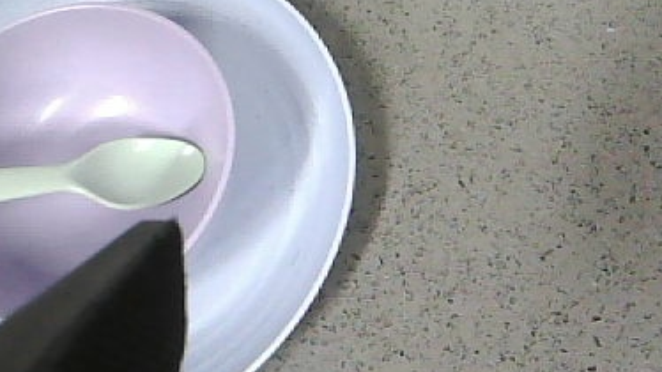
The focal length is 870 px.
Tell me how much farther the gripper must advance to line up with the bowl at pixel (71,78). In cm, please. 28.5 cm
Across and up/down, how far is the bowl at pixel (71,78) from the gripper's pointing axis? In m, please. 0.172 m to the left, then 0.082 m down
